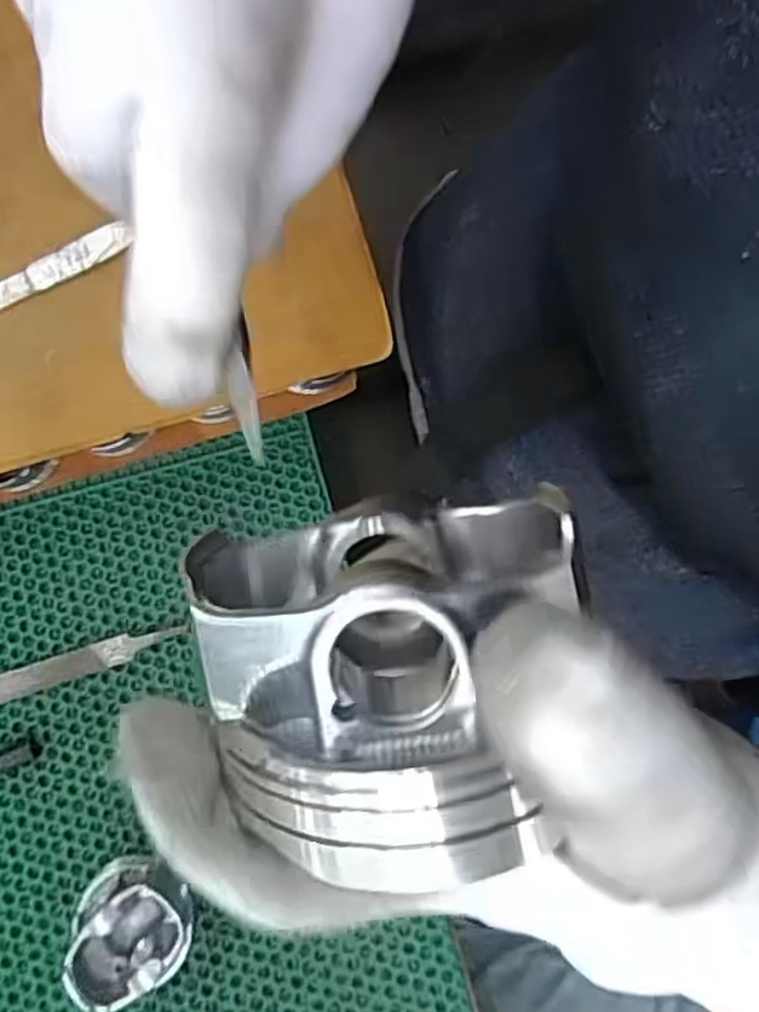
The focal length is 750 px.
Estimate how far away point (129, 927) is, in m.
0.499
